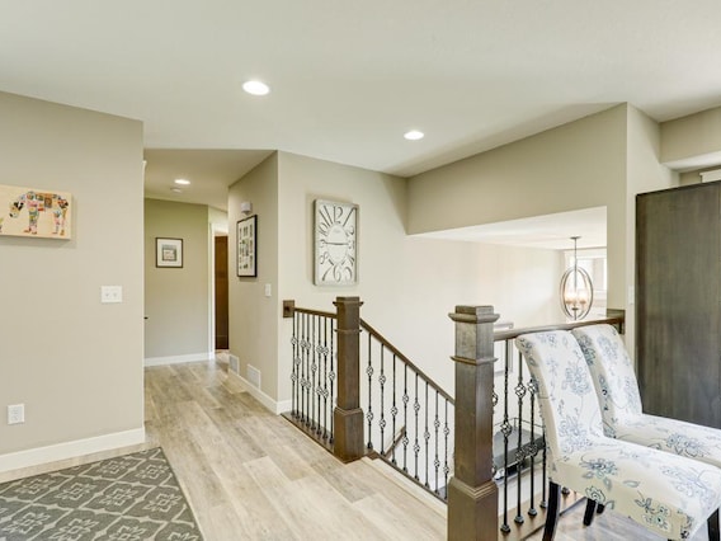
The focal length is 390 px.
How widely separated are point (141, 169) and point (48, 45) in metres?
1.06

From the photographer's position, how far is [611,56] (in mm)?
2104

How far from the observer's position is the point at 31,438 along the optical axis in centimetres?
260

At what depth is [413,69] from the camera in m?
2.24

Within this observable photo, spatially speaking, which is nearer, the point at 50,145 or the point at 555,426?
the point at 555,426

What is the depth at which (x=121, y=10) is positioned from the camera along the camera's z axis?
5.76ft

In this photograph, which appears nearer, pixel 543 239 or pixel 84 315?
pixel 84 315

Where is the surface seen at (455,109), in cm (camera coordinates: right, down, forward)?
(68, -115, 277)

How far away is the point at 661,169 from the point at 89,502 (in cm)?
447

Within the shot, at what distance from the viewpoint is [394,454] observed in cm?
409

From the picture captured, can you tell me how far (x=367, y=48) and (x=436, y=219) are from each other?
7.98 feet

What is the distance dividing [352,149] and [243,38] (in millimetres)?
1748

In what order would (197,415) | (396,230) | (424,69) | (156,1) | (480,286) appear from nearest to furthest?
(156,1) → (424,69) → (197,415) → (396,230) → (480,286)

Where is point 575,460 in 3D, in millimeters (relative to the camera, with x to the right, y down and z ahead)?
(938, 827, 1690)

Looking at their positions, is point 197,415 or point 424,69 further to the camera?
point 197,415

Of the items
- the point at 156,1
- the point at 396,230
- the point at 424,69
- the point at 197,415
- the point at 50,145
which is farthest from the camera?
the point at 396,230

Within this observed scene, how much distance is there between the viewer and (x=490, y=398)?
1724mm

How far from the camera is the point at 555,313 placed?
6.49 meters

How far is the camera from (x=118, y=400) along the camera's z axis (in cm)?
289

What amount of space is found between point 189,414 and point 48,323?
4.69ft

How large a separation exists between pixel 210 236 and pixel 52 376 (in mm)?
3652

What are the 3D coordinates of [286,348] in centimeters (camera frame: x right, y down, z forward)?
(-70, 74, 370)

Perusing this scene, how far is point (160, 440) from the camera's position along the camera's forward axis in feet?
9.88
